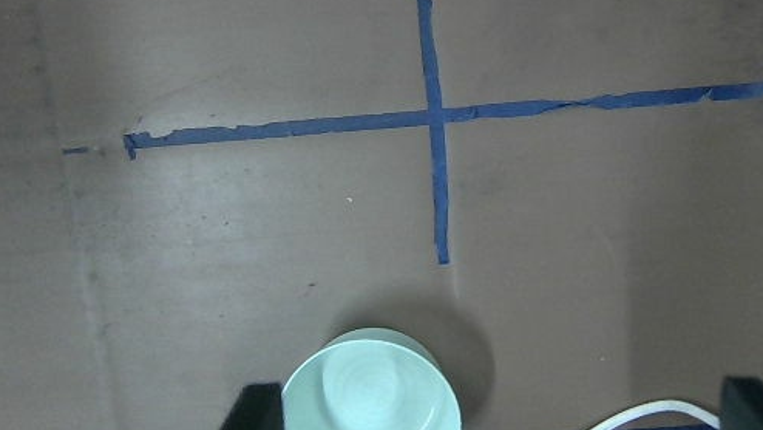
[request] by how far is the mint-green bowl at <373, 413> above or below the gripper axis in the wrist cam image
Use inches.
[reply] down by 6.5
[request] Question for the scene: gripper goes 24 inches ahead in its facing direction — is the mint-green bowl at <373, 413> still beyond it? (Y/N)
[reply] N
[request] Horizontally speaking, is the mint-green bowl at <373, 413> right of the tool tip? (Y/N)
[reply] N
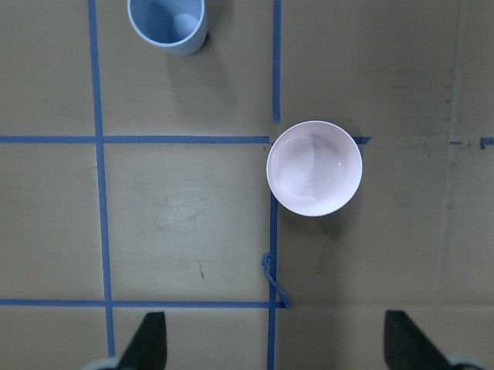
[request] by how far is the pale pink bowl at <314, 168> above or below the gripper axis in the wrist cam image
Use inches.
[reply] up by 1.9
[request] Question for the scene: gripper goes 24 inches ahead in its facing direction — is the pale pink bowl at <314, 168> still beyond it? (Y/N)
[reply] N
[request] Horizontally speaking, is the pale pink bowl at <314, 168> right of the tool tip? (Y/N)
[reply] Y
